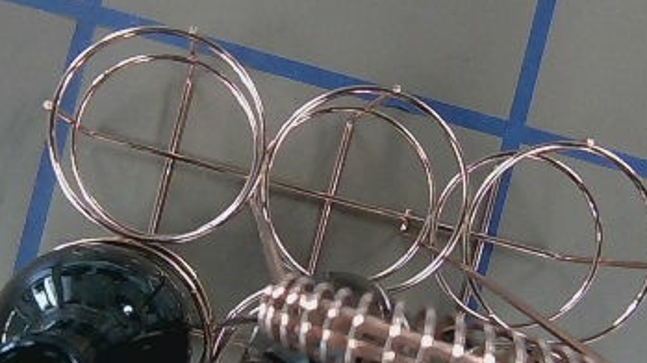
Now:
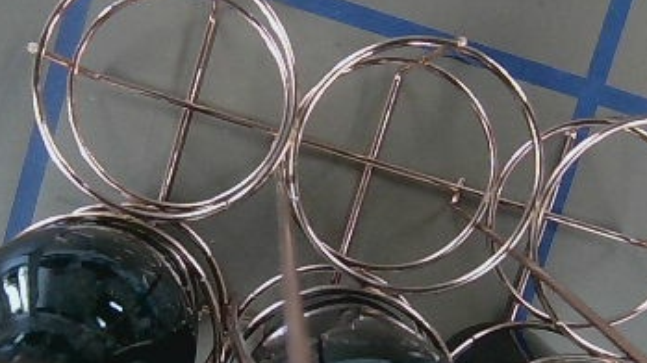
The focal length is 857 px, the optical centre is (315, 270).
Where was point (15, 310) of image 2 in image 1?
[45, 308]
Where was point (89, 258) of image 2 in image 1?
[103, 266]
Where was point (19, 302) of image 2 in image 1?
[48, 303]
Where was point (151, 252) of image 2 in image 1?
[152, 265]
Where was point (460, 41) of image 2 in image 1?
[396, 88]
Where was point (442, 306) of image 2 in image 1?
hidden
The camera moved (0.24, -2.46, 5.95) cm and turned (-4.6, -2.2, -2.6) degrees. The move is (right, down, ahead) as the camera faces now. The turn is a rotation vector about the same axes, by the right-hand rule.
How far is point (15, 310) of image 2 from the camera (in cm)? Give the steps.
Match in image 1: (45, 308)
Lens distortion: small
With the camera's turn undone = (45, 308) rotated by (4.6, 2.2, 2.6) degrees = (81, 228)
Shift in y = 228 - 310 = -82 px
Pixels from centre = 228 - 270 = -42 px
Depth = (focal length * move down - pixels from centre * move ahead) / shift = (857 * (-2.46) - (-42) * 5.95) / (-82) = (-2108.22 - (-249.9)) / (-82) = -1858.32 / (-82) = 22.7 cm
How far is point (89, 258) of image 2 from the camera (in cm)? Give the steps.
Match in image 1: (103, 266)
Lens distortion: small
With the camera's turn undone = (103, 266) rotated by (4.6, 2.2, 2.6) degrees = (139, 189)
Shift in y = 189 - 258 = -69 px
Pixels from centre = 189 - 270 = -81 px
Depth = (focal length * move down - pixels from centre * move ahead) / shift = (857 * (-2.46) - (-81) * 5.95) / (-69) = (-2108.22 - (-481.95)) / (-69) = -1626.27 / (-69) = 23.6 cm
